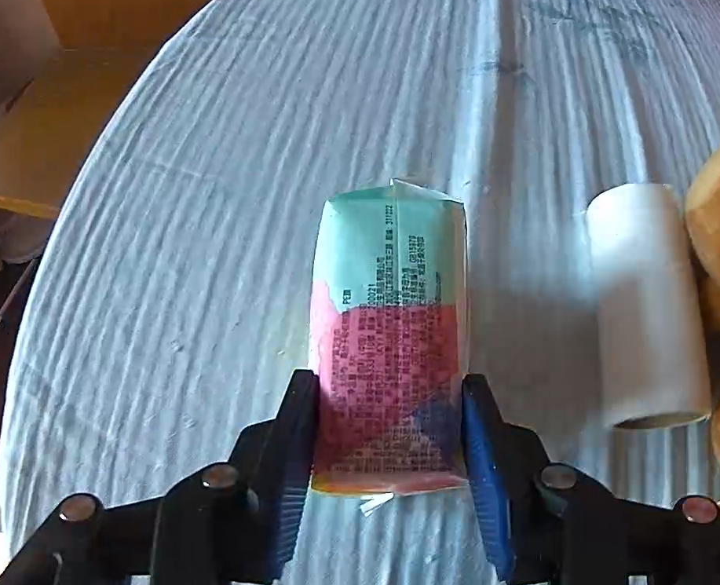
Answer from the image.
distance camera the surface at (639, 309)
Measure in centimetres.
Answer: 16.9 cm
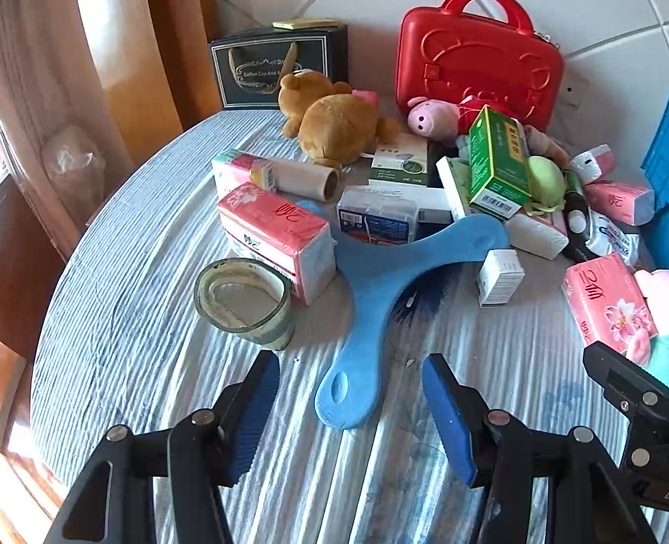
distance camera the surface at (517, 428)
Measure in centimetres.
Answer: 6.7 cm
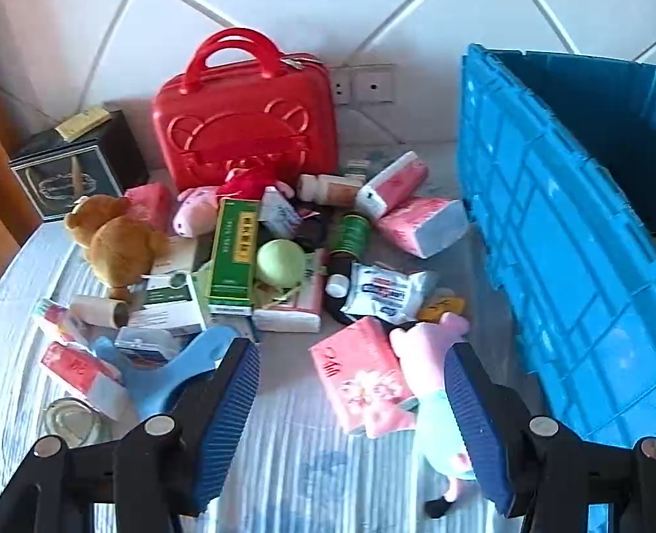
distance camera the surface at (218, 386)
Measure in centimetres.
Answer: 9.8 cm
